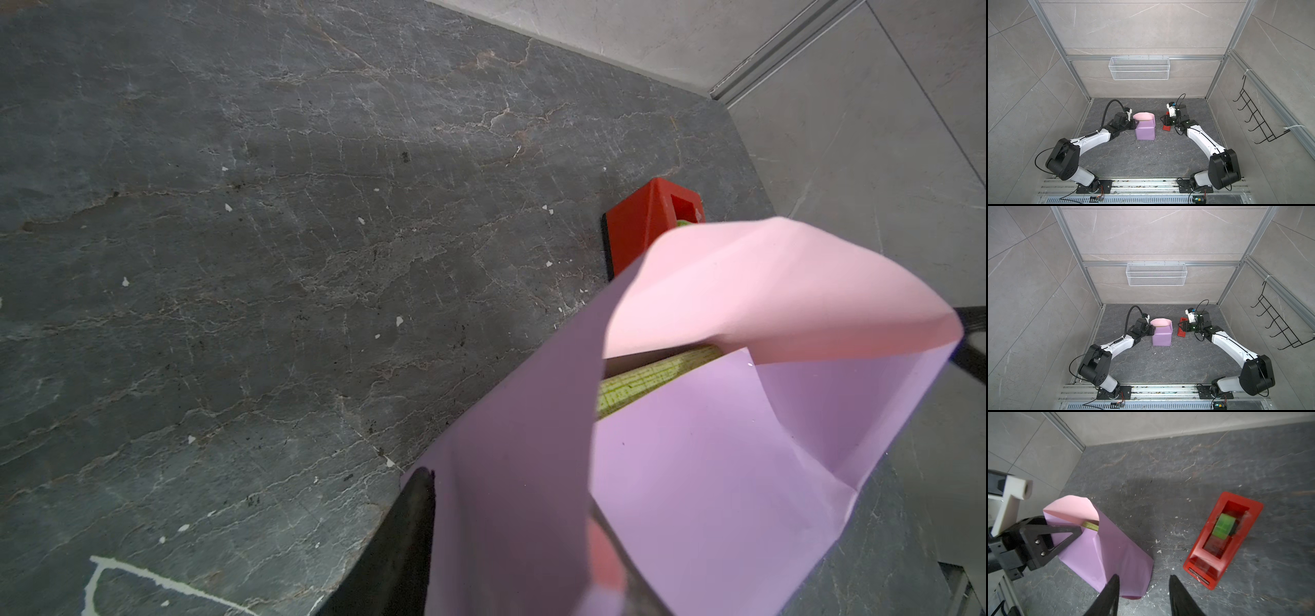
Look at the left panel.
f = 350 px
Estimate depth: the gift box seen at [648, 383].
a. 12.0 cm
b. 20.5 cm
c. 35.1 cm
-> a
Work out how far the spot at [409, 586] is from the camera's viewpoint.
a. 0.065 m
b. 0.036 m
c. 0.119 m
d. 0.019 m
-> a
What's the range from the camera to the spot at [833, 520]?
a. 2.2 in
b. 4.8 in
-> b
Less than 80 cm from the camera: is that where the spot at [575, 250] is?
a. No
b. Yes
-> b
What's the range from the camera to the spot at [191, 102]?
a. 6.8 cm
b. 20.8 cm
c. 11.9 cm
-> b
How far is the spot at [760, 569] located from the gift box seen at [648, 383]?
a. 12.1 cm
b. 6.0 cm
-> b
